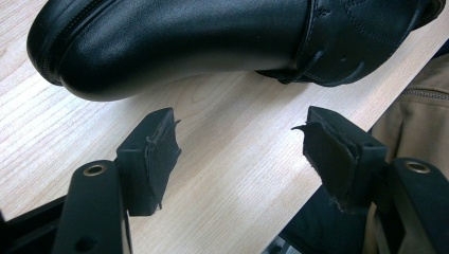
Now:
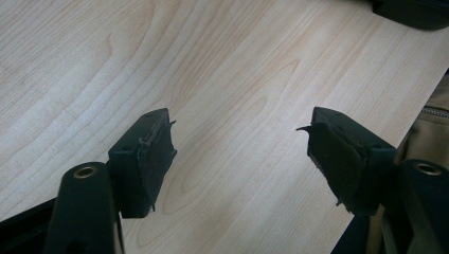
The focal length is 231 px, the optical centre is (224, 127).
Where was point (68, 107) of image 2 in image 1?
hidden
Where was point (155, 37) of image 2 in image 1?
out of view
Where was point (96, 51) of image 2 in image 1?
out of view
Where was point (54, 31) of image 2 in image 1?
out of view
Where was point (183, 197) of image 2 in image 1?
[192, 107]
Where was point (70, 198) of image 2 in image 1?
on the gripper
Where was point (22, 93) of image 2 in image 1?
out of view
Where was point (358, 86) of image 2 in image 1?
hidden
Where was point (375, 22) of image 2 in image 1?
out of view
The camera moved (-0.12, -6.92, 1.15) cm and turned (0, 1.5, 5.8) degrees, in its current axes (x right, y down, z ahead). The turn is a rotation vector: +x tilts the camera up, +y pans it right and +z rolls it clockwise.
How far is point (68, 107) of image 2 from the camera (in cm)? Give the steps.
In image 1: hidden, so can't triangulate
Estimated depth ~ 17.8 cm
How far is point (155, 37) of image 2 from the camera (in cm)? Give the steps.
In image 1: out of view, so can't triangulate
Estimated depth ~ 19.3 cm
